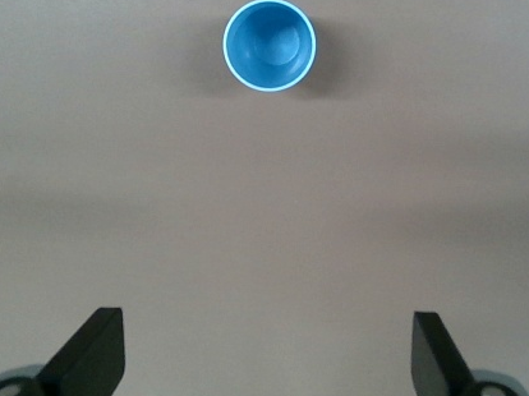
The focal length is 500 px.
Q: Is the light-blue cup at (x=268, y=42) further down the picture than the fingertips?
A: No.
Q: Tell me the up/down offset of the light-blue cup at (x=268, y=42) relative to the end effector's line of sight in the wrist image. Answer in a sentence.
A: For the arm to point straight at the light-blue cup at (x=268, y=42), its up/down shift in the gripper's own frame is 12.0 centimetres up.
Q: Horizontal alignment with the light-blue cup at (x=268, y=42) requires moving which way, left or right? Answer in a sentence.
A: To bring the tool in line with the light-blue cup at (x=268, y=42), nudge it left.
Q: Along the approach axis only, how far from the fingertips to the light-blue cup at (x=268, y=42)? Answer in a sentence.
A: Along the gripper's pointing direction, the light-blue cup at (x=268, y=42) lies ahead of the fingertips by 36.3 centimetres.
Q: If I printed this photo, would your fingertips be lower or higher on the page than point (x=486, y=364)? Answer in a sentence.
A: In the photo, the fingertips appear higher than point (x=486, y=364).
